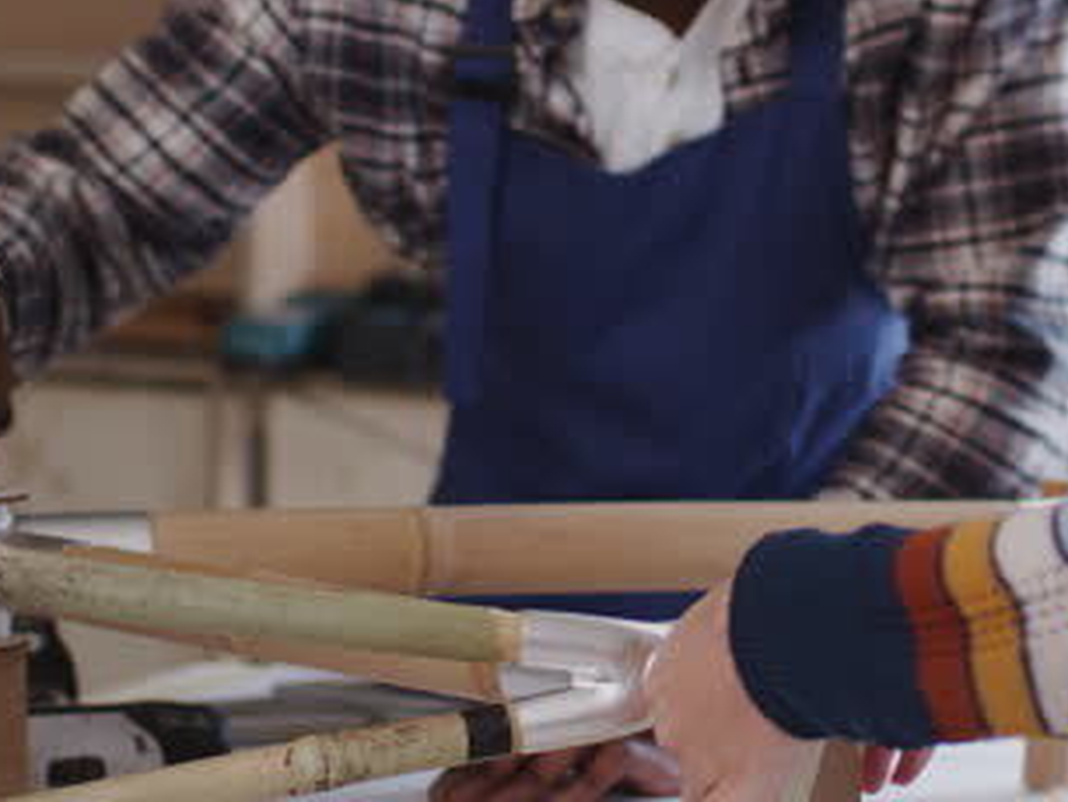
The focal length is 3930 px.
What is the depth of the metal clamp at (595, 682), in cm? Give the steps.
Edge pixels: (519, 632), (666, 632)
Real size ≈ 7.2 cm
Size in pixels = 666 - 519 = 147 px
Distance = focal length × real size / size in pixels = 3930 × 7.2 / 147 = 192.5 cm
